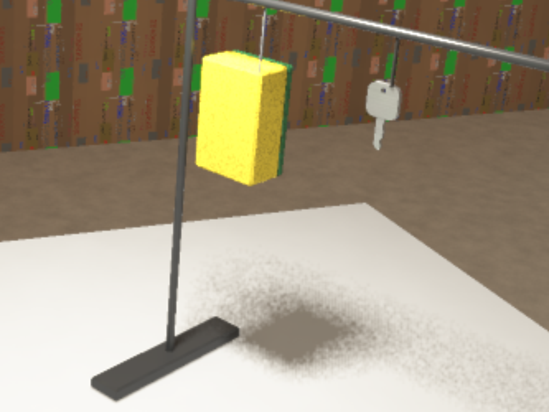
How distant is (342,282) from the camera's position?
44.21 inches

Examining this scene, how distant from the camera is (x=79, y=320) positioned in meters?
0.990

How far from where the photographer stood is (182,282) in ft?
3.558

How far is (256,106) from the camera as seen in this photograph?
2.644 feet

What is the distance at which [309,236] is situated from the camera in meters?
1.223

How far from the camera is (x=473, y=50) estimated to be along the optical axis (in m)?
0.688

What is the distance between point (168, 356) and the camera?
3.038 ft

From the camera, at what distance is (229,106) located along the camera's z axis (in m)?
0.822
